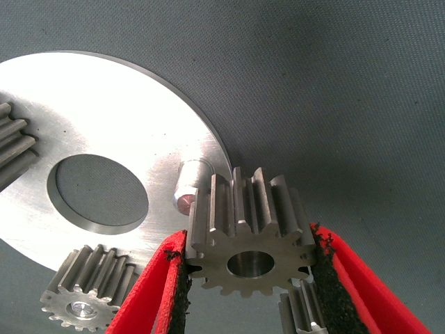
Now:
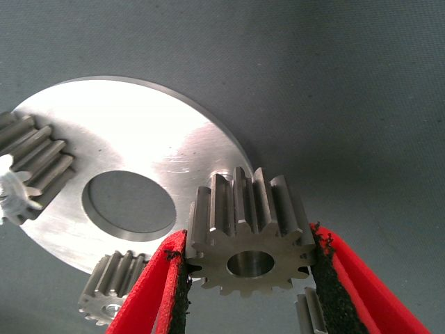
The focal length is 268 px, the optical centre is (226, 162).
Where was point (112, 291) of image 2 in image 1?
[77, 286]
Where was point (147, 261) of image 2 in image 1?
[119, 257]
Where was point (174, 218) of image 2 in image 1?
[147, 210]
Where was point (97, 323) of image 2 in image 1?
[63, 324]
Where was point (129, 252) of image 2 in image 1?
[100, 246]
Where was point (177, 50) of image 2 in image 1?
[145, 24]
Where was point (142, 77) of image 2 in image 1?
[109, 53]
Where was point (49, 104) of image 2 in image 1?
[8, 78]
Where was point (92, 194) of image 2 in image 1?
[59, 181]
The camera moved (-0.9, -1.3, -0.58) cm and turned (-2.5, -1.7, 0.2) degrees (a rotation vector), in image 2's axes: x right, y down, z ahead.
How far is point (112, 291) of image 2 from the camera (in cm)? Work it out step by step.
In image 1: (77, 286)
Lens distortion: small
Without the rotation = (77, 286) rotated by (2.5, 1.7, -0.2) degrees = (90, 271)
Disparity in x = 90 − 112 = -22 px
Pixels from centre = 90 − 226 = -136 px
Depth = (focal length × move right − pixels from centre × move ahead) / disparity = (268 × (-0.9) − (-136) × (-0.58)) / (-22) = (-241.2 − 78.88) / (-22) = -320.08 / (-22) = 14.5 cm
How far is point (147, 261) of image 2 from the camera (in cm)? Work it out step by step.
In image 1: (119, 257)
Lens distortion: small
Without the rotation = (119, 257) rotated by (2.5, 1.7, -0.2) degrees = (130, 243)
Disparity in y = 243 − 261 = -18 px
Pixels from centre = 243 − 162 = 81 px
Depth = (focal length × move down − pixels from centre × move ahead) / disparity = (268 × (-1.3) − 81 × (-0.58)) / (-18) = (-348.4 − (-46.98)) / (-18) = -301.42 / (-18) = 16.7 cm
